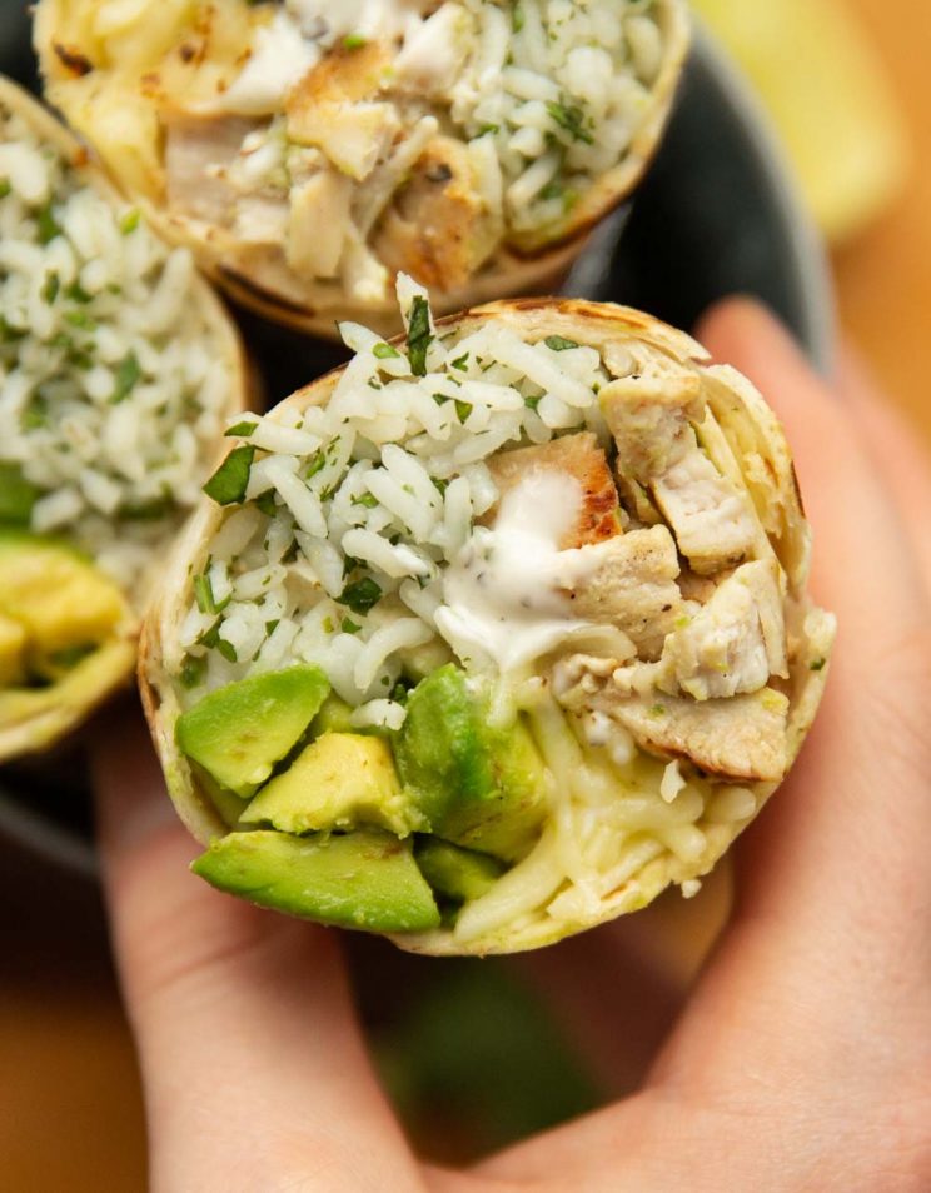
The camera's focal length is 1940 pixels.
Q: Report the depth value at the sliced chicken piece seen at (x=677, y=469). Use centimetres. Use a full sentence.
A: The sliced chicken piece seen at (x=677, y=469) sits 19.7 centimetres from the camera.
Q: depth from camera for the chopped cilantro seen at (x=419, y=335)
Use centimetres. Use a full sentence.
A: The chopped cilantro seen at (x=419, y=335) is at a depth of 19.9 centimetres.
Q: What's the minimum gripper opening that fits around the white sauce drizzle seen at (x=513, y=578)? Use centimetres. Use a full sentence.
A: A gripper closing on the white sauce drizzle seen at (x=513, y=578) needs an opening of about 1.5 centimetres.
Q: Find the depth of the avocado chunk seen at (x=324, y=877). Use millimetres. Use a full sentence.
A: The avocado chunk seen at (x=324, y=877) appears at a camera distance of 192 millimetres.
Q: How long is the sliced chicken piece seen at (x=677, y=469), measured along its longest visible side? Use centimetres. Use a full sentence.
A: Along its longest axis, the sliced chicken piece seen at (x=677, y=469) measures 2.2 centimetres.
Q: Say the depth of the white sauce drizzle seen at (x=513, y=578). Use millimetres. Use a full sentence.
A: The white sauce drizzle seen at (x=513, y=578) appears at a camera distance of 192 millimetres.
